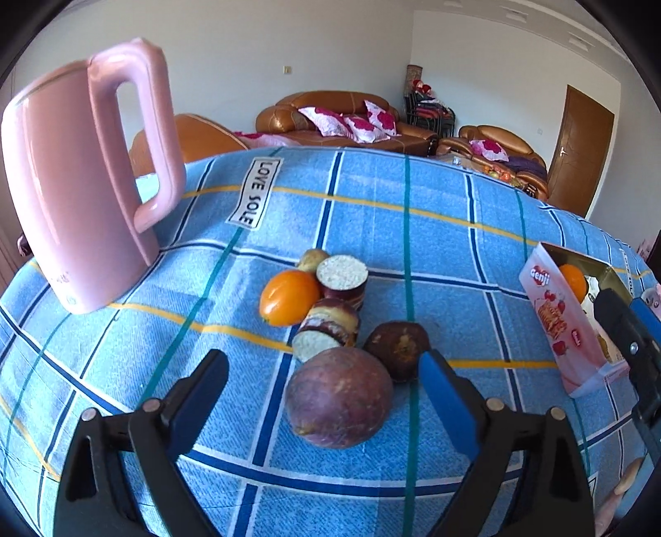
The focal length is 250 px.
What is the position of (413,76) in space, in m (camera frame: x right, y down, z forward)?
(1.438, -3.282, 2.835)

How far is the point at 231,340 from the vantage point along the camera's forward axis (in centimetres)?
14.8

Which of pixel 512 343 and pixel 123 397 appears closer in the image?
pixel 123 397

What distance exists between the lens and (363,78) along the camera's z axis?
2.431 m

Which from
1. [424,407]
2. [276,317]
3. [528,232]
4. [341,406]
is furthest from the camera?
[528,232]

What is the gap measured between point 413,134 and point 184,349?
329.7 cm

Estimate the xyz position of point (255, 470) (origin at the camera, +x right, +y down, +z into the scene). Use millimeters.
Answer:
(-33, 91, 95)

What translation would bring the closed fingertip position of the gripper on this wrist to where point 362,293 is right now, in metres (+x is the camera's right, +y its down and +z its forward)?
(0.026, -0.028, 0.035)

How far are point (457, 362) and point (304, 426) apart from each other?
11.2 centimetres

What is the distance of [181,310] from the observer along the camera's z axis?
16.3 cm

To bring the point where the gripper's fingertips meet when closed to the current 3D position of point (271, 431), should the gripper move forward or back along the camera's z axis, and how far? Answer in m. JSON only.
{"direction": "back", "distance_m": 0.018}

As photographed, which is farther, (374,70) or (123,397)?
(374,70)

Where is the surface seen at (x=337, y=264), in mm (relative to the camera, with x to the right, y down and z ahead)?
(10, -12, 170)

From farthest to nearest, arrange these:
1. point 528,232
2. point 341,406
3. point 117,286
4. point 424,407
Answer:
point 528,232
point 117,286
point 424,407
point 341,406

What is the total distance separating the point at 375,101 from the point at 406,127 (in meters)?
0.523

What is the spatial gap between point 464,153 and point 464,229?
3.084 metres

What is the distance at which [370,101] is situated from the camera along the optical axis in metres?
2.407

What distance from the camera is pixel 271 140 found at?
114.1 centimetres

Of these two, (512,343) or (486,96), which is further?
(486,96)

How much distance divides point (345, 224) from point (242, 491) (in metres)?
0.219

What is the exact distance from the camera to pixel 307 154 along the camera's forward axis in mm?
261

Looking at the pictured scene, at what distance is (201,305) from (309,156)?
196 mm

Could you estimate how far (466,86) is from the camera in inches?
97.73

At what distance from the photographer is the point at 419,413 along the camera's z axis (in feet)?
0.398

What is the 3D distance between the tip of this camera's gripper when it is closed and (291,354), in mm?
26

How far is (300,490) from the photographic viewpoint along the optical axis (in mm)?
91

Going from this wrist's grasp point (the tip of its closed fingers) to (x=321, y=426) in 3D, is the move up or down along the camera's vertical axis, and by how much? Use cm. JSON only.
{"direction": "down", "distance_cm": 2.0}
